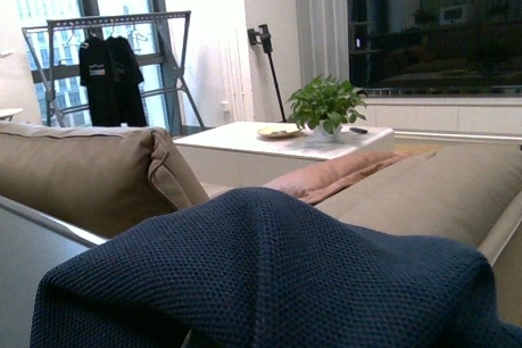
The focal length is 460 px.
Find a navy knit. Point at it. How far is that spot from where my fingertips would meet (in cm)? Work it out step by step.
Where the fingertips would meet: pixel (247, 264), depth ≈ 10.2 cm
Navy knit: pixel (315, 288), depth ≈ 6.9 cm
Forward = object depth − fingertip depth = 6.9 − 10.2 = -3.3 cm
Right of the fingertips ≈ 0.7 cm
Down from the fingertips ≈ -0.2 cm
Distance = √(forward² + right² + down²) = √((-3.3)² + 0.7² + (-0.2)²) = 3.4 cm
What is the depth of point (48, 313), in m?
0.090
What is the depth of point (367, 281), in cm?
7.1
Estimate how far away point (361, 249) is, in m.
0.078
